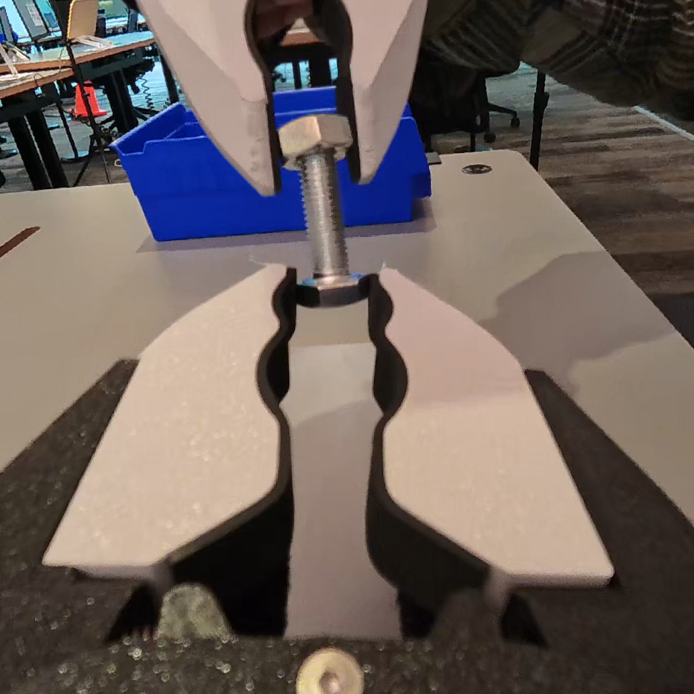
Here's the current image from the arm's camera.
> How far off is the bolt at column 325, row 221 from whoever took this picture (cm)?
12.6cm.
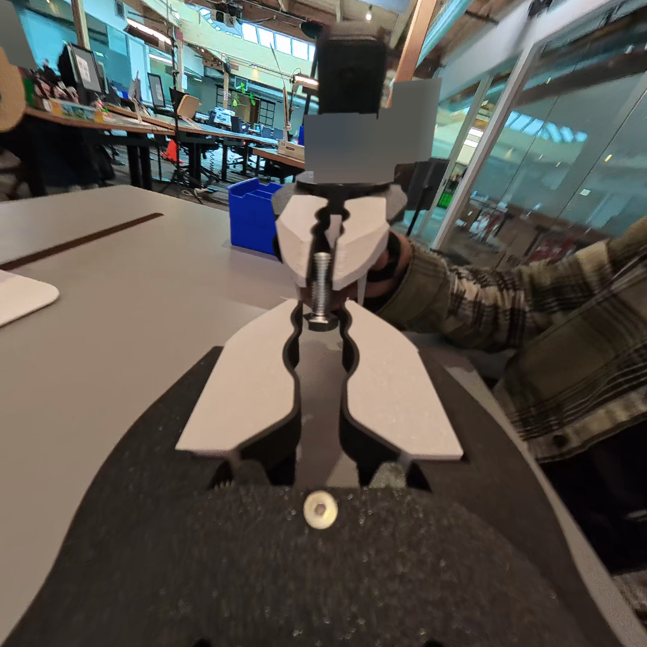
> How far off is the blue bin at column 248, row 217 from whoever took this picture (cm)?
49.3cm.
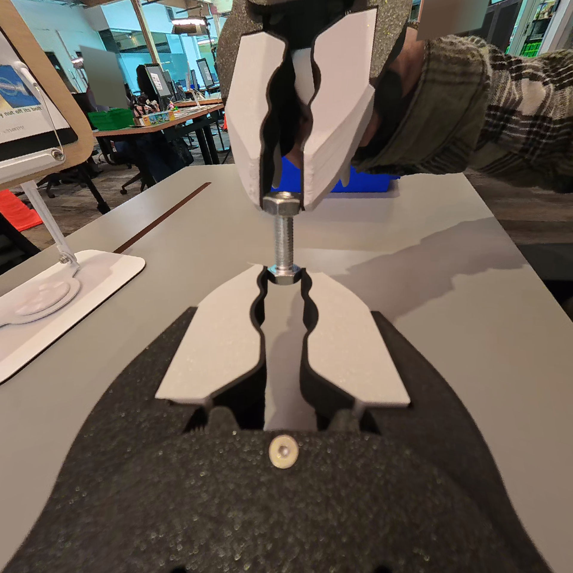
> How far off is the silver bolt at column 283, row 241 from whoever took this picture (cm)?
12.0cm.
